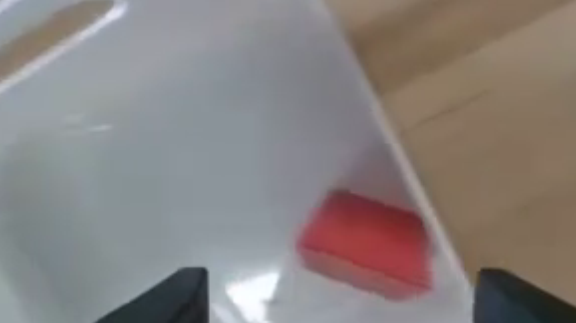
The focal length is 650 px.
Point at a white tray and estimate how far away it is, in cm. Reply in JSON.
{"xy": [10, 184], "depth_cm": 21.5}
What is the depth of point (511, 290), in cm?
9.6
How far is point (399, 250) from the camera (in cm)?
17.2
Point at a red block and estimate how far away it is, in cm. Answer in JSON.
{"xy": [363, 242], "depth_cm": 17.4}
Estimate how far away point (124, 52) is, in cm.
18.8
